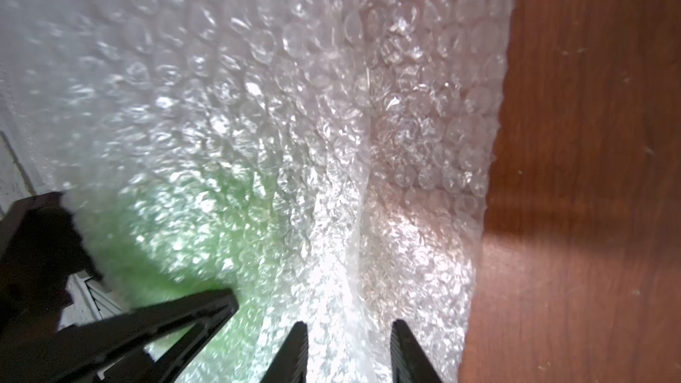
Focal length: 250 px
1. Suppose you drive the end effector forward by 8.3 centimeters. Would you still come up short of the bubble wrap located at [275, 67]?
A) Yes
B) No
B
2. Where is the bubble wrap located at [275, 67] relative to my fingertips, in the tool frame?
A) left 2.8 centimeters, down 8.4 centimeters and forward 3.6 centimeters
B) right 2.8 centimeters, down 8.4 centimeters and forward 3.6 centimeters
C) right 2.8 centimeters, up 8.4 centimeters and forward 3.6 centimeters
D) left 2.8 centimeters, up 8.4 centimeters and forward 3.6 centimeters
D
